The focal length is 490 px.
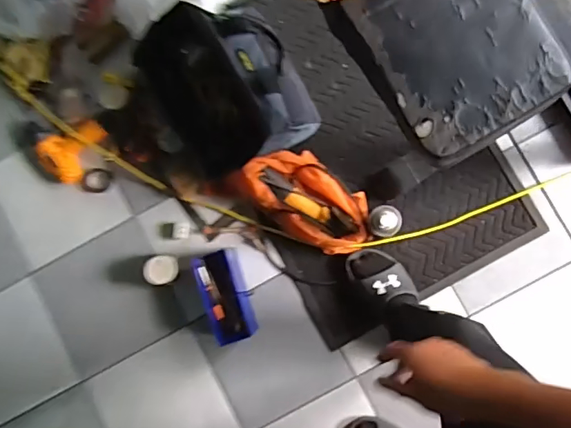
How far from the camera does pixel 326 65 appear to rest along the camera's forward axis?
120.6 centimetres

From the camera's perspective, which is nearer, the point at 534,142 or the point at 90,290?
the point at 534,142

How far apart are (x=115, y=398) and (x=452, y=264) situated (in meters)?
0.904

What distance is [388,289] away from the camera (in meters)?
1.106

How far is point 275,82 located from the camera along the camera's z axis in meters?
1.093

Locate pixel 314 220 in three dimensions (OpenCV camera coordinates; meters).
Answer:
(0.066, 0.014, 1.111)

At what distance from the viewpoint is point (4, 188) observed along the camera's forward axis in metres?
1.294

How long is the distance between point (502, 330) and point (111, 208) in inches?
39.14

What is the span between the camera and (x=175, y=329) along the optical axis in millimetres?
1244

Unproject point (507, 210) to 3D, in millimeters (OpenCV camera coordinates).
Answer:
(523, -9, 1139)

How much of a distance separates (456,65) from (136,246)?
864mm

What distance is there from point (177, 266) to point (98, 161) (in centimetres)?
33.7

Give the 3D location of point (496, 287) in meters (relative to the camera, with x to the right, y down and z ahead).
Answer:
(0.497, 0.173, 1.146)

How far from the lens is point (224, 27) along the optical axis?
1.065 metres

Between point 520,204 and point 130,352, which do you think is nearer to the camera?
point 520,204

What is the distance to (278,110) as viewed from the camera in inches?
41.85

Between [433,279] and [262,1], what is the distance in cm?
80.4

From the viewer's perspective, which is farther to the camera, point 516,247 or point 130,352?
point 130,352

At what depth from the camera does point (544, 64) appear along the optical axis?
72.0cm

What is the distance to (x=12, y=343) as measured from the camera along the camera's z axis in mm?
1307

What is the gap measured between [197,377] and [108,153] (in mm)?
596
